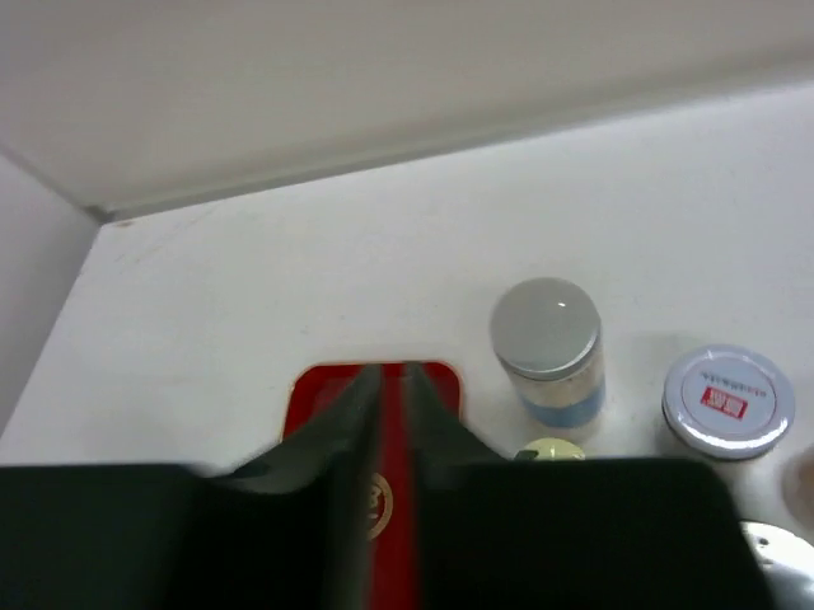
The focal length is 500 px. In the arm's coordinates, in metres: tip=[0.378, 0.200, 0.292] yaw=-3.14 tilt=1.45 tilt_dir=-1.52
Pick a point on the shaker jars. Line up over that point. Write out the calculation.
Shaker jars: pixel (546, 328)
Where the gripper would land: (542, 522)
Offset right in the image ≈ 0.038 m
Offset up in the image ≈ 0.069 m
Image right, in the arm's axes = (cos(yaw), sin(yaw)) = (cos(-3.14), sin(-3.14)) = (-1.000, -0.002)
Image up, in the arm's axes = (-sin(yaw), cos(yaw)) = (0.002, -1.000)
Move = offset right × image right + offset up × image up = 0.038 × (-1.000, -0.002) + 0.069 × (0.002, -1.000) = (-0.038, -0.069) m
New position = tip + move = (0.378, 0.200) + (-0.038, -0.069) = (0.340, 0.131) m
Length of the move = √((-0.038)² + (-0.069)²) = 0.079 m
Already lined up (within 0.02 m)? 0.079 ≥ 0.02, so no
